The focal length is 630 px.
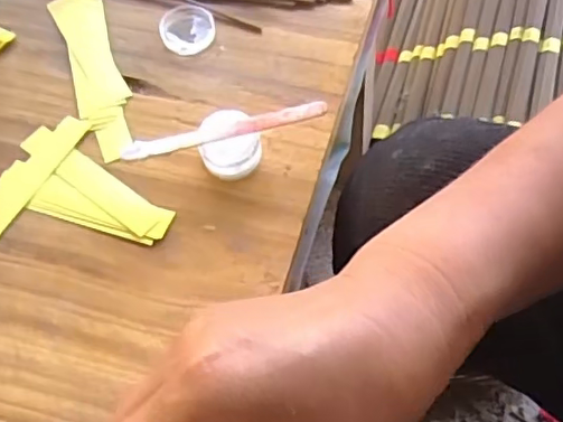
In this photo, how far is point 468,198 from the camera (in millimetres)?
233

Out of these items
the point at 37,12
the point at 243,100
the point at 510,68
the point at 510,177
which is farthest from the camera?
the point at 510,68

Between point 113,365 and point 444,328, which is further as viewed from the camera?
point 113,365

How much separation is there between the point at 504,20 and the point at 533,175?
650mm

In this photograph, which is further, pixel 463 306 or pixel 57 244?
pixel 57 244

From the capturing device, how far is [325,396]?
0.169m

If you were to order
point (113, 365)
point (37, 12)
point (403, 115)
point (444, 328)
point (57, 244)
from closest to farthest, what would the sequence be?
point (444, 328) → point (113, 365) → point (57, 244) → point (37, 12) → point (403, 115)

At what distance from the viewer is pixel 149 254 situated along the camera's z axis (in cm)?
37.2

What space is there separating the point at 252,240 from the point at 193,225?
0.122ft

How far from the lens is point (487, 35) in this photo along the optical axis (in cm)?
81.6

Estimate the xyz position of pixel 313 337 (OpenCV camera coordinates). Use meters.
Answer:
(0.009, 0.036, 0.178)

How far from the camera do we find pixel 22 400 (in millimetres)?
336

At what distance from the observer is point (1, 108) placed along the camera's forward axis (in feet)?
1.423

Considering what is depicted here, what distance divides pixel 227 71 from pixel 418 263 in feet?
0.880

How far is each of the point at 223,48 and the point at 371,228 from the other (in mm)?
169

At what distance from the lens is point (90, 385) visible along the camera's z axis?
1.104 ft

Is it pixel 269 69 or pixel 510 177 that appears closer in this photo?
pixel 510 177

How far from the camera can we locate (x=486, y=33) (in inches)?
32.27

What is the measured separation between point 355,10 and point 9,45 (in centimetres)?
24.4

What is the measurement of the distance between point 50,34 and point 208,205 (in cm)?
18.8

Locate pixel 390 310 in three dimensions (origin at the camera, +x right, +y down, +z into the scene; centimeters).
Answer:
(3.3, 3.0, 18.7)

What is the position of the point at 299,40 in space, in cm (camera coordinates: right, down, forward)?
(1.3, -11.7, 44.0)

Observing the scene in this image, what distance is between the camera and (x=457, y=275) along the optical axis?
201 mm
